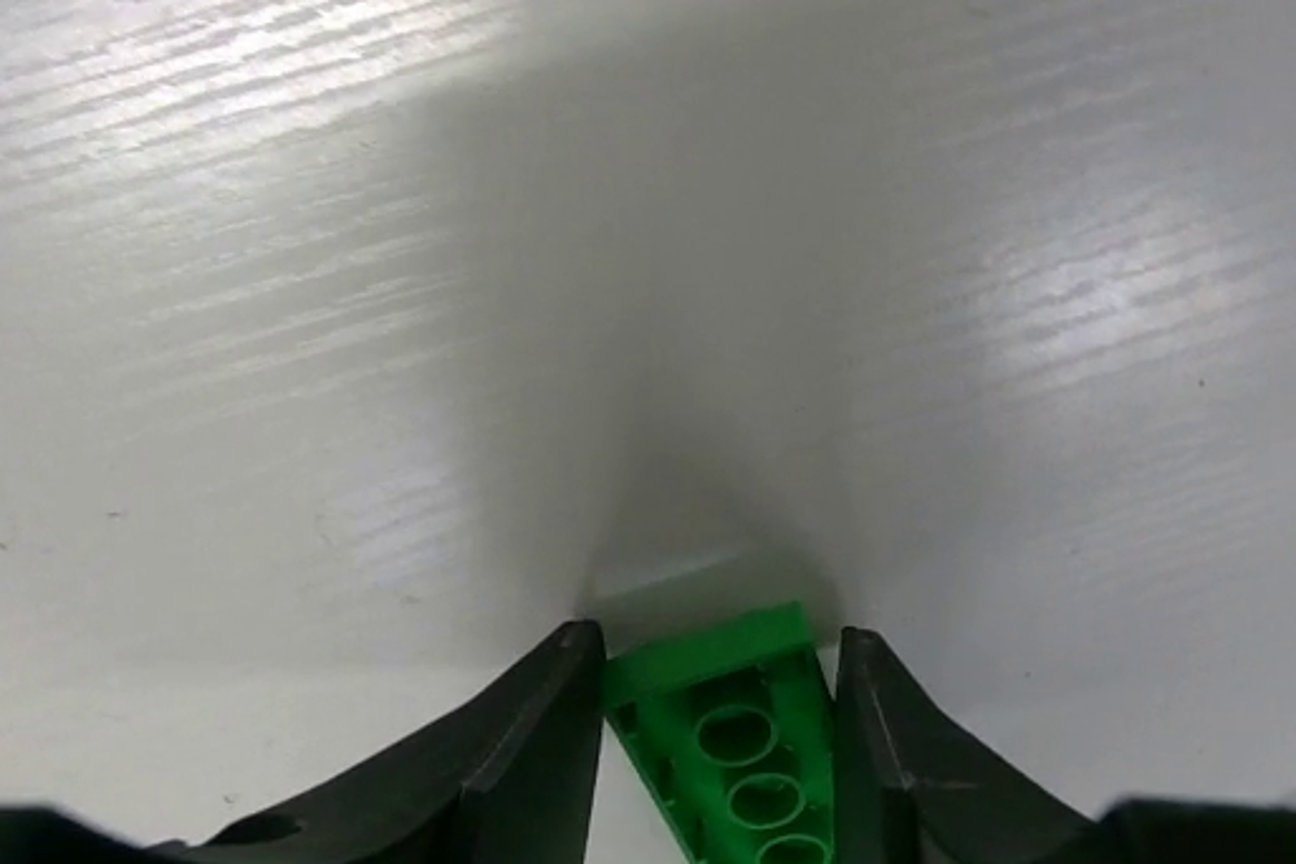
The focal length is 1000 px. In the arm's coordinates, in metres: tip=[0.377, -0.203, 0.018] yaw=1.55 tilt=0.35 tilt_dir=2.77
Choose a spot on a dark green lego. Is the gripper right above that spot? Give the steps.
Dark green lego: at (721, 708)
Where the gripper would land: (700, 650)
Error right in the picture ≈ 0.002 m
Error up in the picture ≈ -0.005 m
Picture right, in the arm's axes = (cos(yaw), sin(yaw)) = (cos(1.55), sin(1.55)) = (0.021, 1.000)
Picture up, in the arm's axes = (-sin(yaw), cos(yaw)) = (-1.000, 0.021)
Move = error right × picture right + error up × picture up = 0.002 × (0.021, 1.000) + (-0.005) × (-1.000, 0.021) = (0.005, 0.002) m
Target = tip + move = (0.377, -0.203) + (0.005, 0.002) = (0.382, -0.201) m
Distance to move = √(0.005² + 0.002²) = 0.005 m
Lined up (within 0.02 m)? 0.005 < 0.02, so yes
